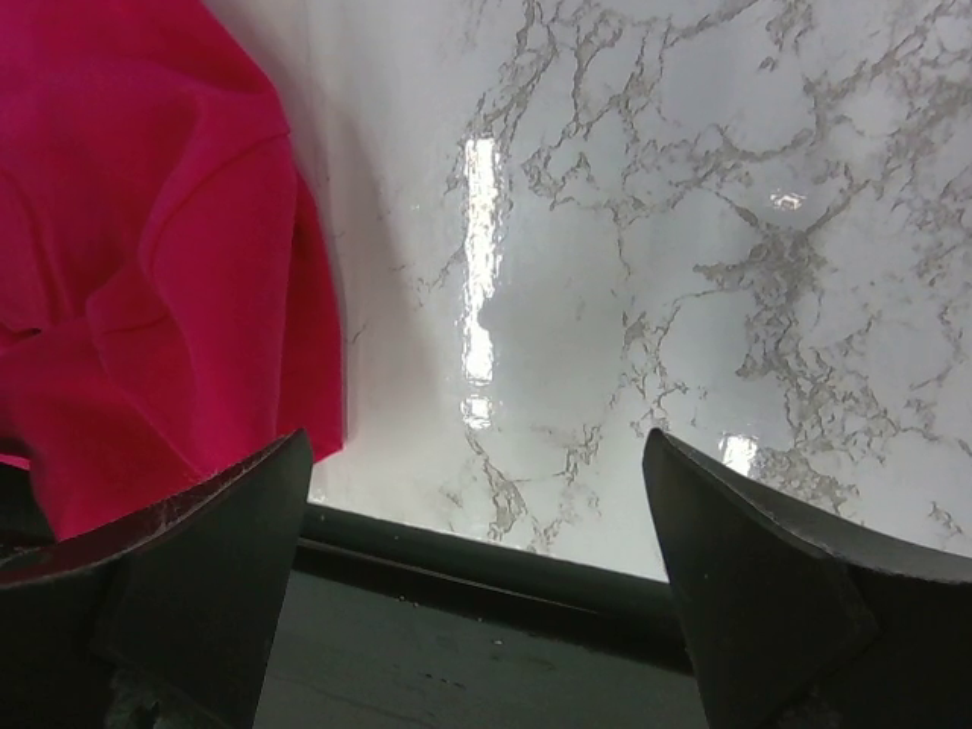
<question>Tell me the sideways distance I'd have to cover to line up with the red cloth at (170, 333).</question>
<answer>Left by 97 millimetres.</answer>
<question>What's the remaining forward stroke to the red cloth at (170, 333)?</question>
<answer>50 millimetres.</answer>
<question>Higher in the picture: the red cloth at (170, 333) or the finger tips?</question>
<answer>The red cloth at (170, 333).</answer>
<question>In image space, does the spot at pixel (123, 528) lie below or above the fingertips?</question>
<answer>Below.</answer>
